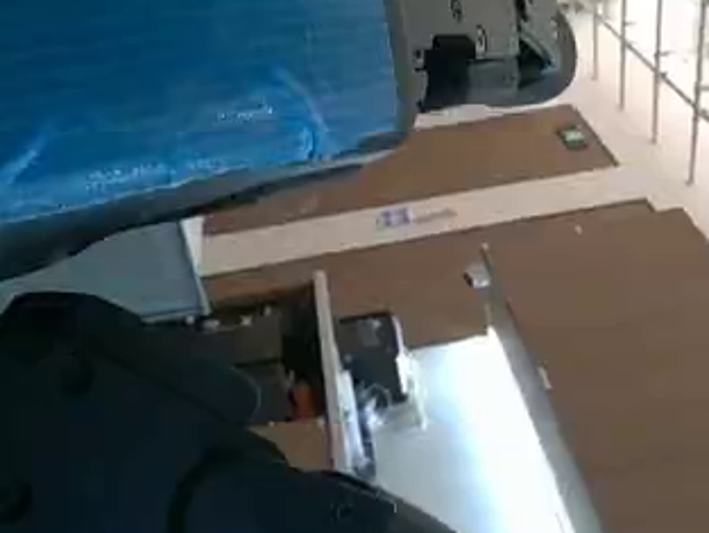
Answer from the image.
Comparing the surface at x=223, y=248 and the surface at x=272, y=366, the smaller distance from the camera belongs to the surface at x=272, y=366.
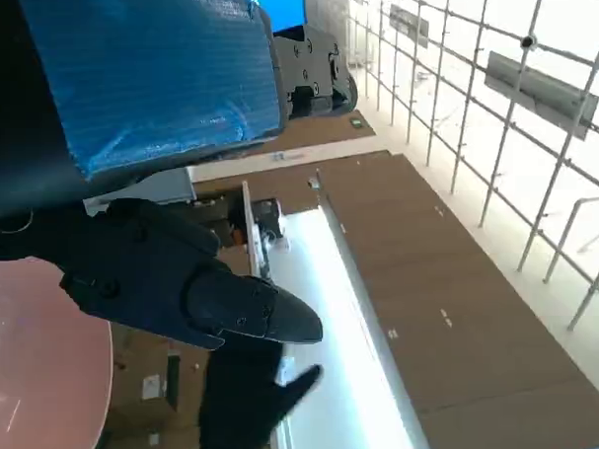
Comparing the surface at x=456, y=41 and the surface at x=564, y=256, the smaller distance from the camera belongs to the surface at x=564, y=256.
